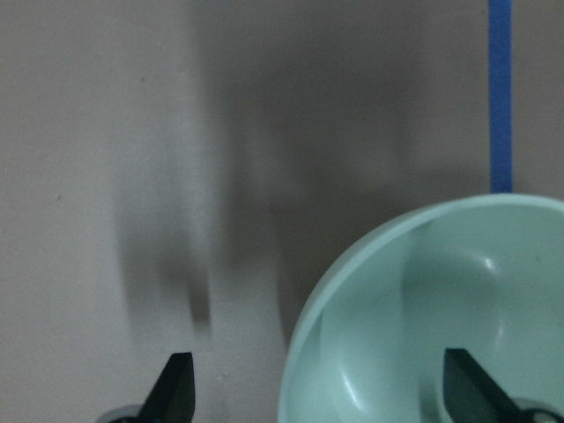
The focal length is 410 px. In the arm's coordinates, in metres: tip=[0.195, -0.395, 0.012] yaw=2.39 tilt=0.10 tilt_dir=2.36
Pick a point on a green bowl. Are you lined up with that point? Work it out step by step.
Green bowl: at (461, 273)
Spot straight below the gripper: (316, 359)
Offset right in the image: about 0.065 m
Offset up in the image: about 0.028 m
Image right, in the arm's axes = (cos(yaw), sin(yaw)) = (cos(2.39), sin(2.39)) = (-0.731, 0.683)
Image up, in the arm's axes = (-sin(yaw), cos(yaw)) = (-0.683, -0.731)
Move = offset right * image right + offset up * image up = 0.065 * (-0.731, 0.683) + 0.028 * (-0.683, -0.731) = (-0.067, 0.024) m
New position = tip + move = (0.195, -0.395) + (-0.067, 0.024) = (0.128, -0.371) m
Length of the move = sqrt((-0.067)^2 + 0.024^2) = 0.071 m
Lined up (within 0.02 m)? 0.071 >= 0.02, so no
